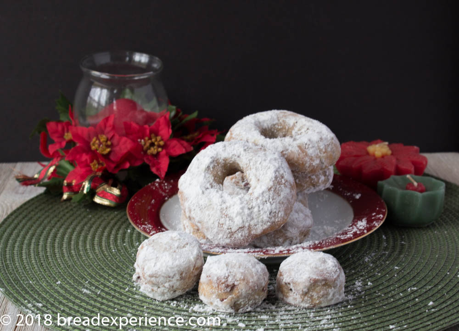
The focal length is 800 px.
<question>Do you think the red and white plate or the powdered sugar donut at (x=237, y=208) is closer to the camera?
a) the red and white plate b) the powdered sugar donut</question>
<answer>b) the powdered sugar donut</answer>
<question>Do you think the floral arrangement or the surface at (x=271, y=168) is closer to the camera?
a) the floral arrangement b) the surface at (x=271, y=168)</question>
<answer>b) the surface at (x=271, y=168)</answer>
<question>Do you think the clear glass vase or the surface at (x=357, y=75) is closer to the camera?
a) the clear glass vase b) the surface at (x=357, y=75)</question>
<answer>a) the clear glass vase</answer>
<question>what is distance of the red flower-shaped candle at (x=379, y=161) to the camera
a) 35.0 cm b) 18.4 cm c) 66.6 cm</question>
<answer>c) 66.6 cm</answer>
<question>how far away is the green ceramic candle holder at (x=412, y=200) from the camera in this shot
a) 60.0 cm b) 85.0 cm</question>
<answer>a) 60.0 cm</answer>
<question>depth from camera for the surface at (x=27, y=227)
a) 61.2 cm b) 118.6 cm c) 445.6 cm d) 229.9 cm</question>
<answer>a) 61.2 cm</answer>
